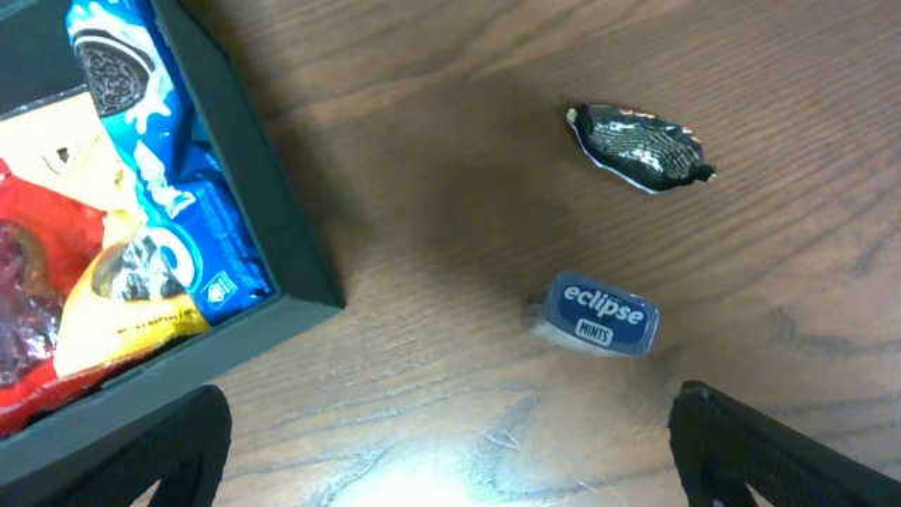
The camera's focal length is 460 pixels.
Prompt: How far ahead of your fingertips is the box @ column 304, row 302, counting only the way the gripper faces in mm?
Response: Approximately 96 millimeters.

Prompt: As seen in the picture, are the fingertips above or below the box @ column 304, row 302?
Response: Below.

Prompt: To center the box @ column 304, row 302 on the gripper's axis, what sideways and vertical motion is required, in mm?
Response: 61 millimeters left / 30 millimeters down.

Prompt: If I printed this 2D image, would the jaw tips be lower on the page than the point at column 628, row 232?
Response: Yes.

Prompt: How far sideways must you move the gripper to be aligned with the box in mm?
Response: 61 millimeters left.

